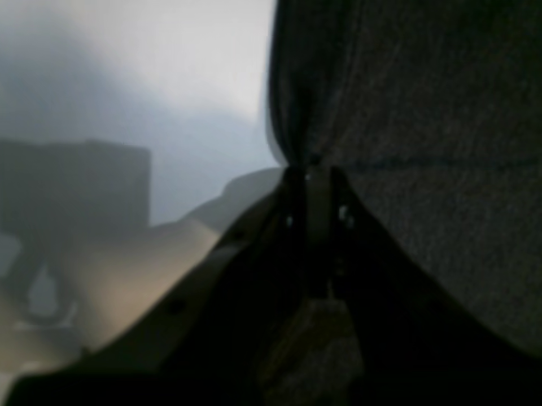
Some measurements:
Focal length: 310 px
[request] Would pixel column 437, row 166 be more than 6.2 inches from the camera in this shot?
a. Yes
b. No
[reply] b.
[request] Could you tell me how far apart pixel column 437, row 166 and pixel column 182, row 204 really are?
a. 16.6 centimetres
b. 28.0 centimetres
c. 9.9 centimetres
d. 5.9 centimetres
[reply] c.
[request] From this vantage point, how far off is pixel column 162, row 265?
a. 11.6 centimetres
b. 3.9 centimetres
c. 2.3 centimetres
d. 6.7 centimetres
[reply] a.
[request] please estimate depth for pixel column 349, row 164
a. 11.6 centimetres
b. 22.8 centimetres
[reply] a.
